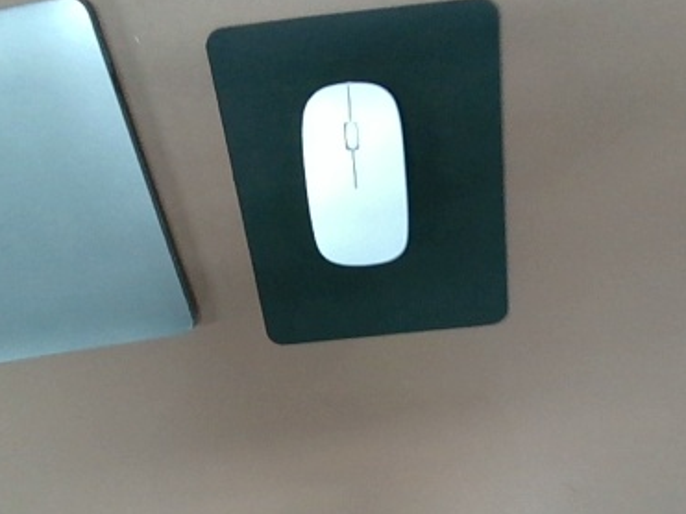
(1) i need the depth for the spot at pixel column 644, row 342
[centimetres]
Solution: 48.4 cm
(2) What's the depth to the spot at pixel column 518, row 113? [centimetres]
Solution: 41.9 cm
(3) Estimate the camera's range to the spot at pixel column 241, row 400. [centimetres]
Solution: 51.3 cm
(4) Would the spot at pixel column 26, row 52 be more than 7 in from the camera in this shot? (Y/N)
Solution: Y
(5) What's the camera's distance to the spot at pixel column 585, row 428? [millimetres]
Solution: 517 mm
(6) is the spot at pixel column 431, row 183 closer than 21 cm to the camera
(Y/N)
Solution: N
